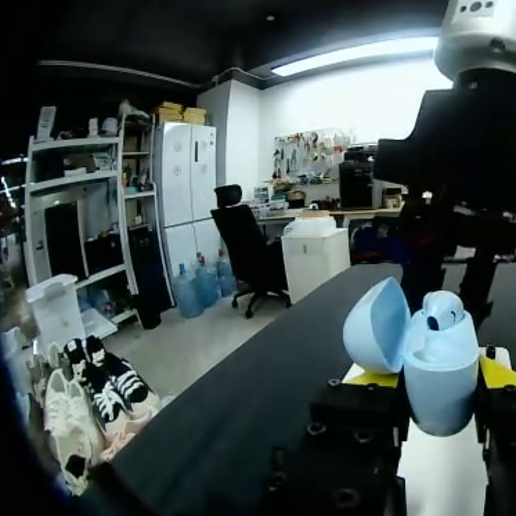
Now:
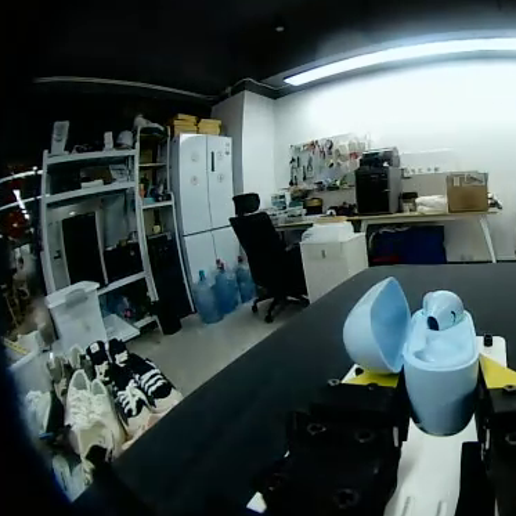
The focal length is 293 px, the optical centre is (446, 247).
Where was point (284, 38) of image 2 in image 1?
[274, 27]
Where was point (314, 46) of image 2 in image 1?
[305, 36]
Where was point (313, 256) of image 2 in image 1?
[294, 251]
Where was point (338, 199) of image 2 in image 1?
[321, 193]
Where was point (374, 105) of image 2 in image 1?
[361, 99]
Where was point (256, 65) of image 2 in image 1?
[244, 54]
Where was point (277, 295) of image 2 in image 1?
[258, 290]
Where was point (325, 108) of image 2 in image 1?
[312, 100]
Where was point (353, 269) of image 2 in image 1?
[335, 264]
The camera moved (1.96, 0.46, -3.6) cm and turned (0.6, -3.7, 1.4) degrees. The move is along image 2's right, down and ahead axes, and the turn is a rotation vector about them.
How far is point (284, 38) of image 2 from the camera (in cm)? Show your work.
Match in image 1: (274, 27)
Lens distortion: too large to triangulate
Depth by eye ~ 243.6 cm
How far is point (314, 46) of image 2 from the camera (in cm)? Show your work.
Match in image 1: (305, 36)
Lens distortion: too large to triangulate
Depth by eye ~ 254.4 cm
